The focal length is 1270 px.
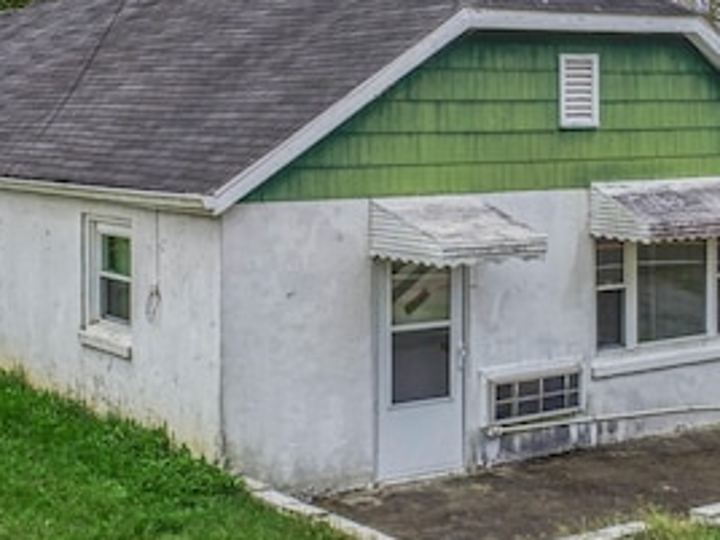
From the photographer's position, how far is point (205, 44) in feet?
41.3

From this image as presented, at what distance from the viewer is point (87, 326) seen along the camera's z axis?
11361mm

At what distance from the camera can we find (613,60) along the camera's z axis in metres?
11.3

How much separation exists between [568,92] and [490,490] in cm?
350

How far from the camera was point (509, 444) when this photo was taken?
35.6 ft

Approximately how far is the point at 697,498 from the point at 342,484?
2.73m

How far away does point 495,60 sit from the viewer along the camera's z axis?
34.7 feet

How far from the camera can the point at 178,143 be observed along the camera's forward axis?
10564 mm

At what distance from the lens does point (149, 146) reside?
1090 centimetres

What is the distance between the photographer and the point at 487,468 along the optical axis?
1069cm

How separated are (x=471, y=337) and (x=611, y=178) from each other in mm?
2066

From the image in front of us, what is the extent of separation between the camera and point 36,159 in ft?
40.1

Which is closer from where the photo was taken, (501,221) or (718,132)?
(501,221)

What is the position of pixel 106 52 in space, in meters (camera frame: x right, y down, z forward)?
(-2.84, -2.45, 14.34)

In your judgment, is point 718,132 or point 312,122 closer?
point 312,122

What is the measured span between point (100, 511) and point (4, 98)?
7649mm

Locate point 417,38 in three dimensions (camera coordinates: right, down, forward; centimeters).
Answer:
(46, -183, 995)

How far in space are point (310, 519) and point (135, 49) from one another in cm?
688

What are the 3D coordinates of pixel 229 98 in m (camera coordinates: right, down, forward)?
(-1.11, -1.48, 10.93)

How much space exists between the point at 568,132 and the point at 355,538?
4.45 m
